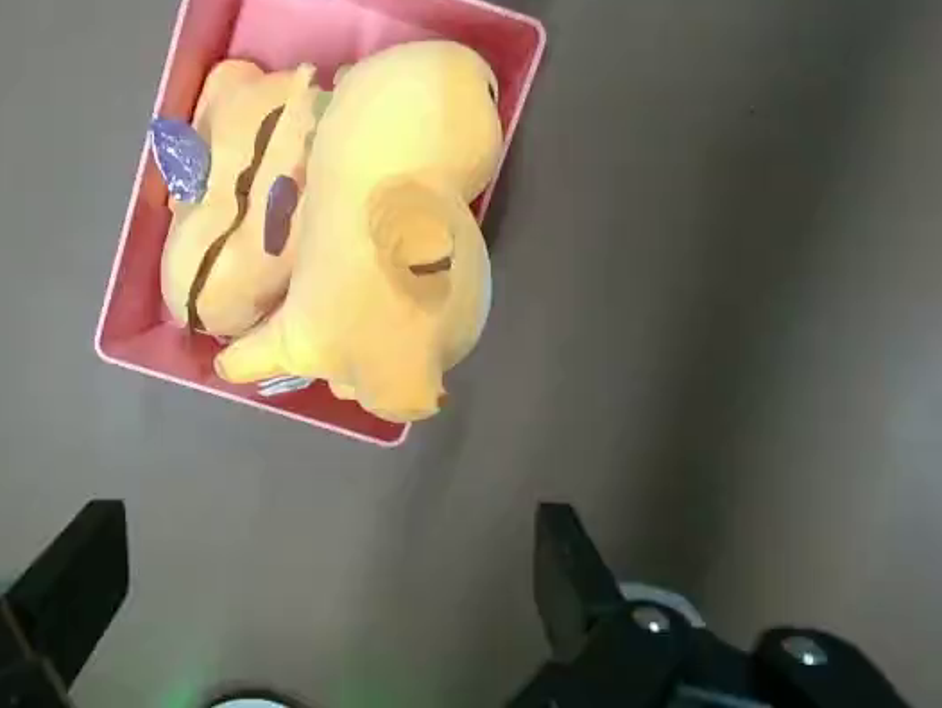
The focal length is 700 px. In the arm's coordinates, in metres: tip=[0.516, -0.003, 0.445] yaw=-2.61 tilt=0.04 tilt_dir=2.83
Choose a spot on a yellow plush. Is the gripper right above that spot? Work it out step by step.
Yellow plush: pixel (382, 309)
Where the gripper would land: (353, 308)
Gap right in the picture ≈ 0.016 m
Gap up in the picture ≈ 0.001 m
Picture right, in the arm's axes = (cos(yaw), sin(yaw)) = (cos(-2.61), sin(-2.61)) = (-0.862, -0.507)
Picture up, in the arm's axes = (-sin(yaw), cos(yaw)) = (0.507, -0.862)
Move = gap right · picture right + gap up · picture up = 0.016 · (-0.862, -0.507) + 0.001 · (0.507, -0.862) = (-0.013, -0.009) m
Target = tip + move = (0.516, -0.003) + (-0.013, -0.009) = (0.503, -0.012) m
Length of the move = √((-0.013)² + (-0.009)²) = 0.016 m
Lined up (within 0.02 m)? 0.016 < 0.02, so yes
